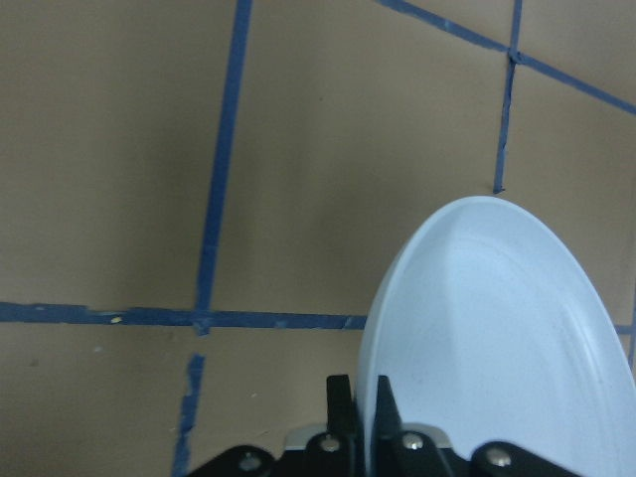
Looking at pixel (x=496, y=210) and pixel (x=242, y=383), the camera sits closer to pixel (x=496, y=210).
Along the camera's viewing axis, pixel (x=179, y=354) is 274mm out.
Pixel (x=366, y=42) appears at a camera distance of 330mm.
The picture puts pixel (x=405, y=409) at a depth of 195mm.
Pixel (x=242, y=383) and pixel (x=366, y=42) are 250mm apart.
The estimated depth of pixel (x=160, y=125) from the camera is 265mm.
Relative to the camera, pixel (x=131, y=347) sits at a depth of 261mm.
